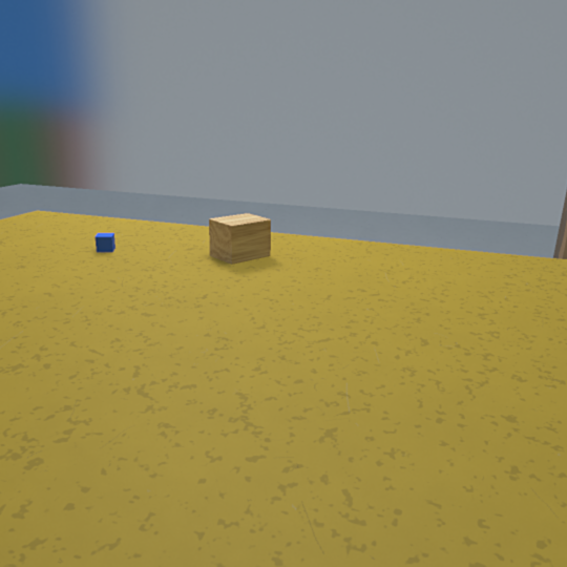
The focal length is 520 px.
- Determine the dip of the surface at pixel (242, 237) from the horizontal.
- About 90 deg.
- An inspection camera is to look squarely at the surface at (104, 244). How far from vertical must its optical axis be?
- About 90 deg.
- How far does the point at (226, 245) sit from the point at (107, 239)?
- About 6.8 inches.
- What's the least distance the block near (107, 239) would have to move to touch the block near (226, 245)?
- About 5.3 inches.
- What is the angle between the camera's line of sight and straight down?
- About 71 deg.
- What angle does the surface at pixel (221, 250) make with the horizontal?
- About 90 deg.
